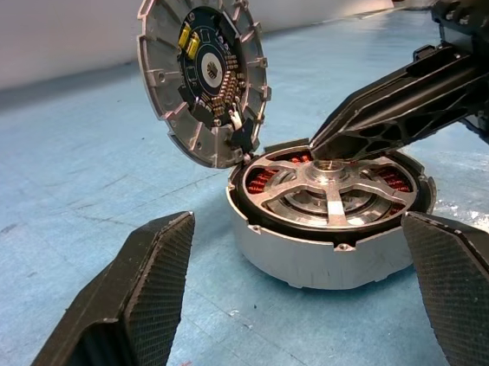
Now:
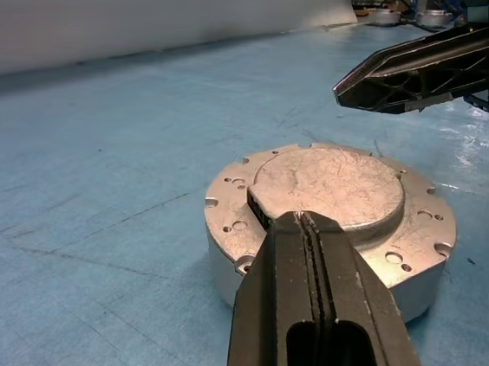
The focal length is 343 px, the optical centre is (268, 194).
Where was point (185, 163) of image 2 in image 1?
hidden
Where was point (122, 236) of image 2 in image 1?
[162, 208]
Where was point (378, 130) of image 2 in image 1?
hidden
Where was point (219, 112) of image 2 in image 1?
hidden
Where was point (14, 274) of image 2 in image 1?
[79, 236]
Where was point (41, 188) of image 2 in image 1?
[97, 171]
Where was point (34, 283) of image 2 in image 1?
[94, 242]
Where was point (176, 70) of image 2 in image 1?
hidden
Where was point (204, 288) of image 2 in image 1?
[226, 247]
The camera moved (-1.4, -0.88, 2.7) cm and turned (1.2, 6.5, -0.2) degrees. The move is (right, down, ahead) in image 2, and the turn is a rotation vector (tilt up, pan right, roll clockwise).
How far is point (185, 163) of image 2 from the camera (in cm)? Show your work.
Same point in image 1: hidden, so can't triangulate
Estimated depth ≈ 24.6 cm
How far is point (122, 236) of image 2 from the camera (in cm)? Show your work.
Same point in image 1: (162, 208)
Lens distortion: small
Without the rotation = (162, 208) rotated by (-1.2, -6.5, 0.2) degrees = (117, 216)
Parallax in y = 216 - 236 = -20 px
Pixels from centre = 216 - 194 = 22 px
Depth = (focal length · move down - pixels from centre · move ahead) / parallax = (343 · (-0.88) - 22 · 2.7) / (-20) = (-301.84 - 59.4) / (-20) = -361.24 / (-20) = 18.1 cm
